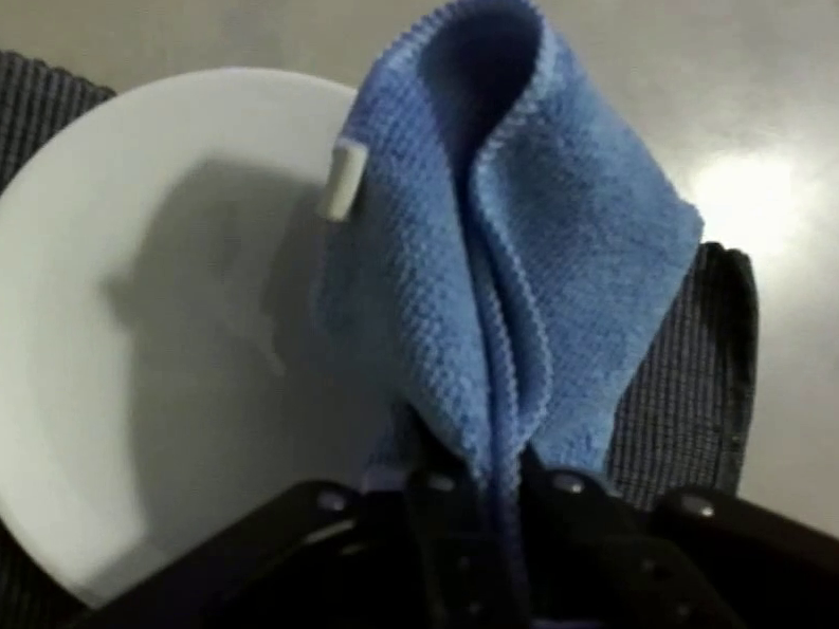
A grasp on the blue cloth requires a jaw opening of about 0.07m.
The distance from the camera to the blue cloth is 0.14m.
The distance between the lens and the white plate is 0.18m.
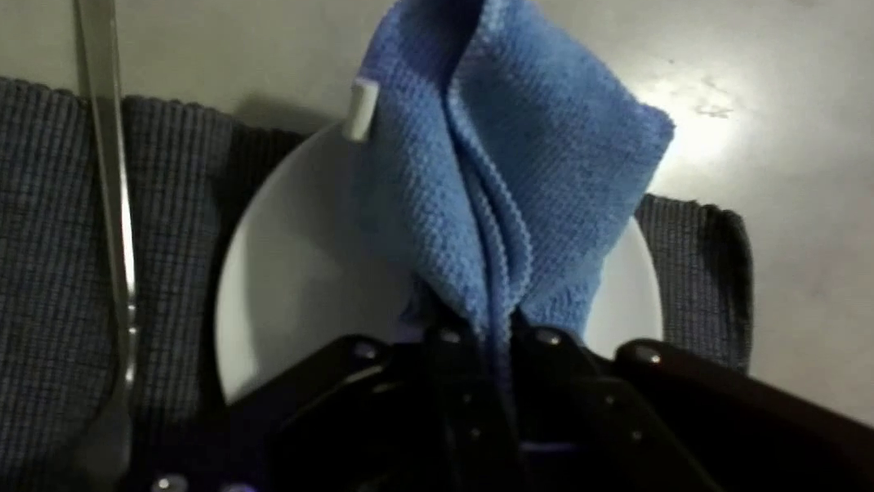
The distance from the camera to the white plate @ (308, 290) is 0.17m.
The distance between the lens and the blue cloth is 0.14m.
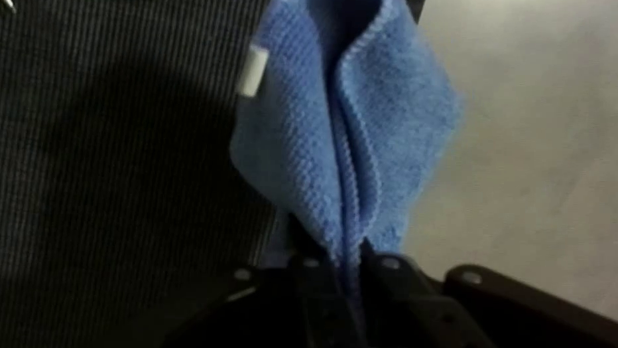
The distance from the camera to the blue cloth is 0.14m.
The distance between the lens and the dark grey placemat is 0.23m.
